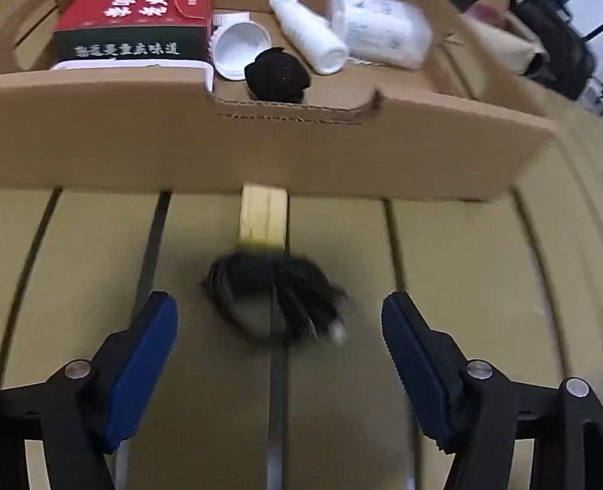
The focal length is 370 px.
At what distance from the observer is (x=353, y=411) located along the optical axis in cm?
14.0

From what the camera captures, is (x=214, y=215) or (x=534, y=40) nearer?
(x=214, y=215)

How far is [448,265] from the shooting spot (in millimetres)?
188

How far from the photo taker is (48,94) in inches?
4.10

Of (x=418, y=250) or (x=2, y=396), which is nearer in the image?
(x=2, y=396)

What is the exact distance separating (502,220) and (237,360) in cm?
18.8

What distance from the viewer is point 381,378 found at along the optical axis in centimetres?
15.0

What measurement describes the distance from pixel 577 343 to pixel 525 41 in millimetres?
483

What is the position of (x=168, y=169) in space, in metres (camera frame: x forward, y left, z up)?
(0.155, 0.060, 0.033)

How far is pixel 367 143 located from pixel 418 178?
0.045 meters

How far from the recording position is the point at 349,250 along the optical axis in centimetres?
17.8

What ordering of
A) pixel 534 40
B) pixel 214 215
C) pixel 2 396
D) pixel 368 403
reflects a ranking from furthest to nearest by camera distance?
pixel 534 40 → pixel 214 215 → pixel 368 403 → pixel 2 396

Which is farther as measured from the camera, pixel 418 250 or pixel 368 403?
pixel 418 250

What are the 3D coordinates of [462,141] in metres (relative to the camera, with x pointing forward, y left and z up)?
(0.163, -0.080, 0.049)

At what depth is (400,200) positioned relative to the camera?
202mm

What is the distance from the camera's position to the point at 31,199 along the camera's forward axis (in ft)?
0.485

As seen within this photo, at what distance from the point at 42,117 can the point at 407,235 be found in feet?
0.603

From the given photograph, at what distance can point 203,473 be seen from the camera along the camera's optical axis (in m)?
0.115

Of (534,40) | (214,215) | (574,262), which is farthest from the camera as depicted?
(534,40)

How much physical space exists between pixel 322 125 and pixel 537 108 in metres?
0.141

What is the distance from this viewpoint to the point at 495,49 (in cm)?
38.6

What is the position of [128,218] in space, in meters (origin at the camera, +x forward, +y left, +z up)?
(0.158, 0.081, 0.011)

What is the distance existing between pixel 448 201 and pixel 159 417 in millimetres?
193
